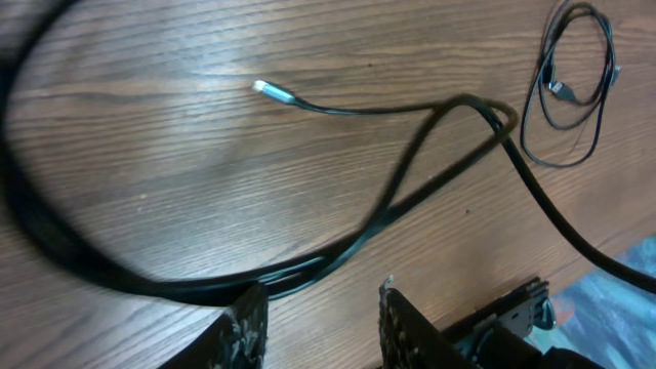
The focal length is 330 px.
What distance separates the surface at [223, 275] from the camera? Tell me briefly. 29.5cm or so.
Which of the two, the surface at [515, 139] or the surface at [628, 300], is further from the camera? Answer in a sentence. The surface at [628, 300] is the more distant one.
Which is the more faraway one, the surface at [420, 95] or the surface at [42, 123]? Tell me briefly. The surface at [420, 95], I'd say.
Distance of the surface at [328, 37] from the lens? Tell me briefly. About 28.7cm.
